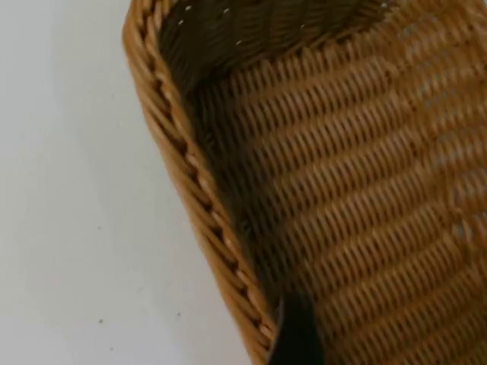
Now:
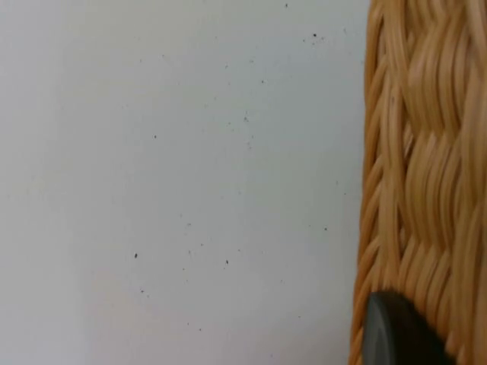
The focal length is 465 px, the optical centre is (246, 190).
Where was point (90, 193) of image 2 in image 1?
[62, 275]
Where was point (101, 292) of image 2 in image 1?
[82, 351]
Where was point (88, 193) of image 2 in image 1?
[61, 275]
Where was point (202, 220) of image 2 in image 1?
[155, 281]
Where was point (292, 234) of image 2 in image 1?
hidden
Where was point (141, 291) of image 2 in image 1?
[115, 346]
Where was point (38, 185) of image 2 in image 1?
[22, 276]
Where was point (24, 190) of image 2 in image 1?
[13, 281]
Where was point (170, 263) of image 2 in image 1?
[135, 320]
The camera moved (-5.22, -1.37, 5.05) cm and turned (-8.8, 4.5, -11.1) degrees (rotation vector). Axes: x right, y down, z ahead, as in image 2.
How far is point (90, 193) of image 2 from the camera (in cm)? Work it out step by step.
In image 1: (62, 275)
Lens distortion: small
With the camera's turn undone = (62, 275) rotated by (8.8, -4.5, 11.1) degrees = (14, 163)
Disparity in x = 14 - 90 = -76 px
Pixels from centre = 14 - 246 = -232 px
Depth = (focal length * move right - pixels from centre * move ahead) / disparity = (465 * (-5.22) - (-232) * 5.05) / (-76) = (-2427.3 - (-1171.6)) / (-76) = -1255.7 / (-76) = 16.5 cm
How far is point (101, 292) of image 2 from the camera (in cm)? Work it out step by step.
In image 1: (82, 351)
Lens distortion: small
With the camera's turn undone = (82, 351) rotated by (8.8, -4.5, 11.1) degrees = (25, 241)
Disparity in x = 25 - 101 = -76 px
Pixels from centre = 25 - 246 = -221 px
Depth = (focal length * move right - pixels from centre * move ahead) / disparity = (465 * (-5.22) - (-221) * 5.05) / (-76) = (-2427.3 - (-1116.05)) / (-76) = -1311.25 / (-76) = 17.3 cm
